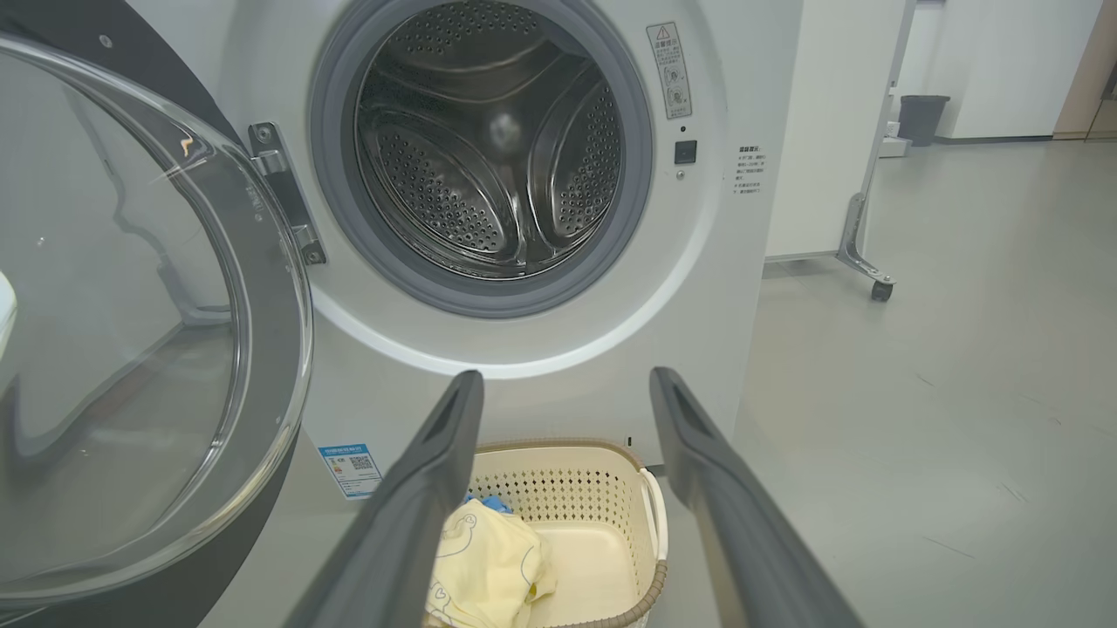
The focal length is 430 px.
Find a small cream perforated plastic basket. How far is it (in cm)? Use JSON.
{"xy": [576, 485], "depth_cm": 56.5}
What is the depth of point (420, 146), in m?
0.63
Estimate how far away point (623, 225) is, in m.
0.46
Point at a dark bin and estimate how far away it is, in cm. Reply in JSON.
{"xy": [921, 107], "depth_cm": 239.1}
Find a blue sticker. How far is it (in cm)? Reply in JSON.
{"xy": [351, 463], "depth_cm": 59.1}
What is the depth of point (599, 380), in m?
0.54
